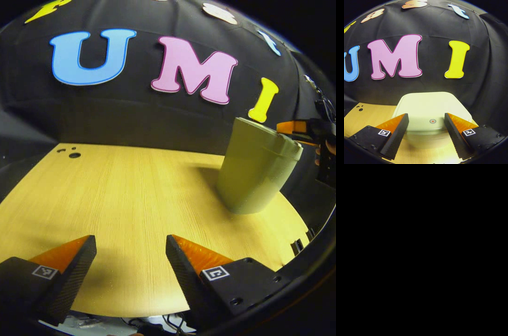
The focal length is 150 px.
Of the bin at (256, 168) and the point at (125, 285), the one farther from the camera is the bin at (256, 168).
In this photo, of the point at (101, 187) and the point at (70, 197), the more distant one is the point at (101, 187).
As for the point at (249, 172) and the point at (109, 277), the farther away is the point at (249, 172).
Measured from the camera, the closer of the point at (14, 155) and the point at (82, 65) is the point at (82, 65).
